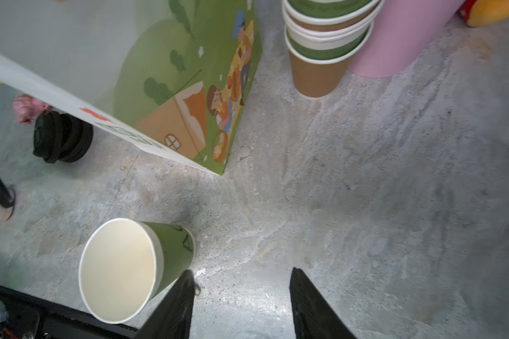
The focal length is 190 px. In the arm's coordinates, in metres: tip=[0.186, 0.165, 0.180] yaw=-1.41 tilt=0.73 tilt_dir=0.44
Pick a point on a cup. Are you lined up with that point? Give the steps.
Cup: at (129, 249)
Spot straight below the gripper: (271, 240)
Error right in the picture ≈ -0.171 m
Error up in the picture ≈ -0.007 m
Picture right, in the arm's axes = (cos(yaw), sin(yaw)) = (cos(-1.41), sin(-1.41)) = (0.160, -0.987)
Picture up, in the arm's axes = (-sin(yaw), cos(yaw)) = (0.987, 0.160)
Move = error right * picture right + error up * picture up = -0.171 * (0.160, -0.987) + (-0.007) * (0.987, 0.160) = (-0.034, 0.168) m
Goal = tip + move = (0.186, 0.165) + (-0.034, 0.168) = (0.152, 0.333) m
Distance to move = sqrt((-0.034)^2 + 0.168^2) = 0.171 m
Lined up (within 0.02 m)? 0.171 >= 0.02, so no
